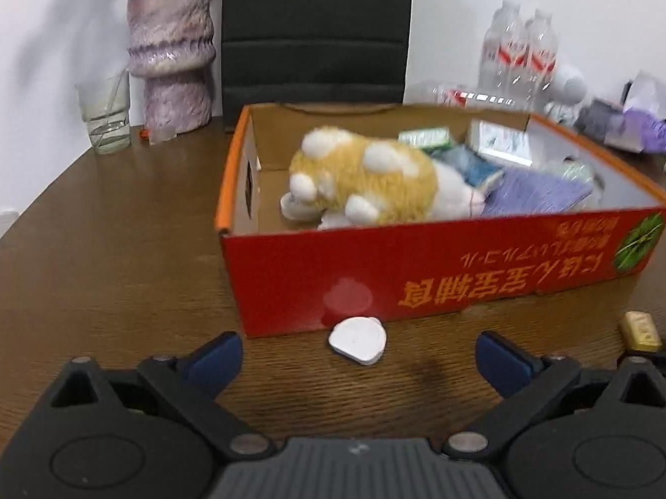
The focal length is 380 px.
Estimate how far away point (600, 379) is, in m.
0.08
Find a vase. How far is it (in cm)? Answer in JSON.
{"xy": [171, 53], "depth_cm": 41.4}
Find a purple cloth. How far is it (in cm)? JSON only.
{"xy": [539, 193], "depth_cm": 26.3}
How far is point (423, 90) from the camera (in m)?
0.56
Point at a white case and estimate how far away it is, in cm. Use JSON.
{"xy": [357, 340], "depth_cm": 19.1}
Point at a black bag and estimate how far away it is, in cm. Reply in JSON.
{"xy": [316, 3], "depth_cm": 42.4}
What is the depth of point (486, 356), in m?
0.13
